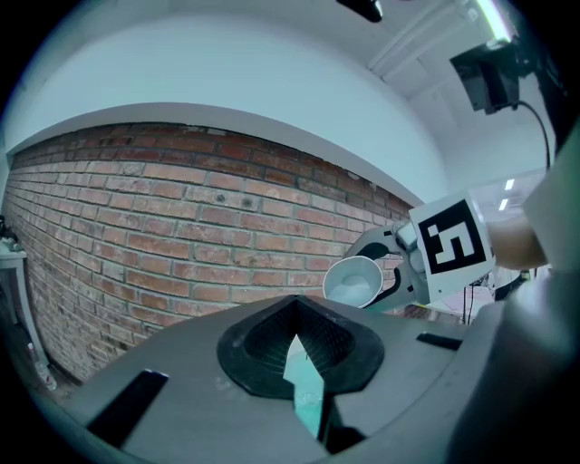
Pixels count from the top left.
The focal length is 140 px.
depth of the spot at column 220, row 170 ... 0.381 m.
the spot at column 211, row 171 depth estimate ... 0.370 m.
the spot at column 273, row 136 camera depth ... 0.381 m.
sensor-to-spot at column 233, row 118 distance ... 0.306 m.
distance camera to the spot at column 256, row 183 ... 0.421 m.
